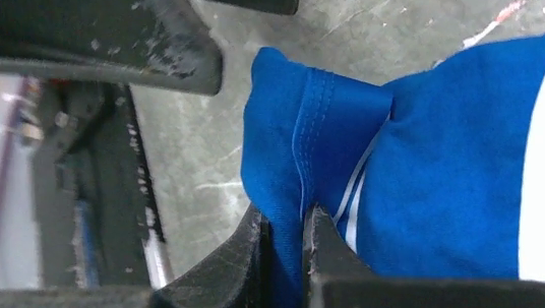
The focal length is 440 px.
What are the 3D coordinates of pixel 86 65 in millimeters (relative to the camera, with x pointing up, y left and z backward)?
(21, 44, -111)

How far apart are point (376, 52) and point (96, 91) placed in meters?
0.21

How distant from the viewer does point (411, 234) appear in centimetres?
12.2

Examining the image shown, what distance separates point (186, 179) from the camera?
0.23 m

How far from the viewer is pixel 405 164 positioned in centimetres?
13.0

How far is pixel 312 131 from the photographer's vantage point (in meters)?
0.13

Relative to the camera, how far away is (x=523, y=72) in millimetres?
105

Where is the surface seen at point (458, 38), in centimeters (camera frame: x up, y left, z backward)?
(4.0, -6.5, -14.8)

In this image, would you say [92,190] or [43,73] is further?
[92,190]

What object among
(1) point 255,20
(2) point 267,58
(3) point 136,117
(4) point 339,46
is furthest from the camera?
(3) point 136,117

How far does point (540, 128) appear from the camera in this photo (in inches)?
3.67

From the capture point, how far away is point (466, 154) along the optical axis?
11.6 centimetres

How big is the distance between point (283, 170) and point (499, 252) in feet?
0.20

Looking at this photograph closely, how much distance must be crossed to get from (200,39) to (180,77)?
0.037 ft

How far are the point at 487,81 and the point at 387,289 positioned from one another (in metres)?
0.10

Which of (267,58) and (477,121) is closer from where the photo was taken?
(477,121)

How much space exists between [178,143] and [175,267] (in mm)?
67

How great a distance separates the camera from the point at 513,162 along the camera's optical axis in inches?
4.06

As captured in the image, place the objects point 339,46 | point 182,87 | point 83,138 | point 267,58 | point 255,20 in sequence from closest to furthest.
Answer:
point 182,87 → point 267,58 → point 339,46 → point 255,20 → point 83,138

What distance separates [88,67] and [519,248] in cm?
10.8

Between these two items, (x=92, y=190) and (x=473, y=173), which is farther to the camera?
(x=92, y=190)

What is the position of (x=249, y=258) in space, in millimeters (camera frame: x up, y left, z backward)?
(-23, 5, -96)

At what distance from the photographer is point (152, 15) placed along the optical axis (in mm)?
102
